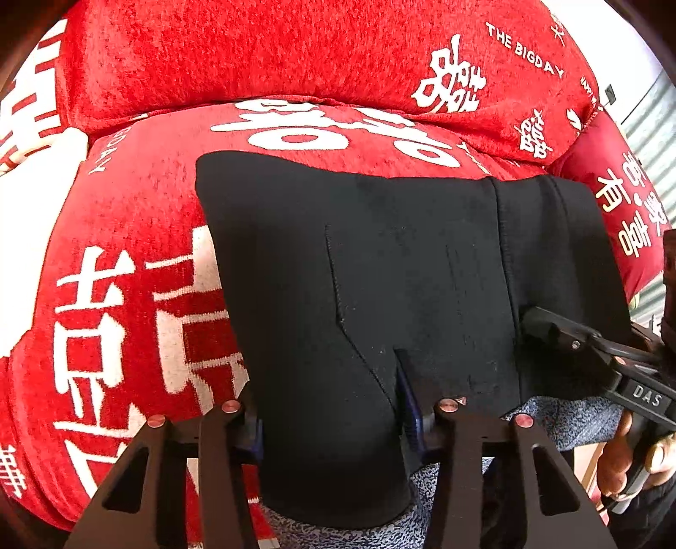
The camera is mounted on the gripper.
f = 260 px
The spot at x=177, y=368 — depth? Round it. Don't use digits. thirteen centimetres
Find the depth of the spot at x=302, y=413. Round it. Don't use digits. nine centimetres
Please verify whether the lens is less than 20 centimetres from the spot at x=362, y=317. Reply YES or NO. YES
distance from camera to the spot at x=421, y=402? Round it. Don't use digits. eight centimetres
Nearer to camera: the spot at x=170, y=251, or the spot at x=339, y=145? the spot at x=170, y=251
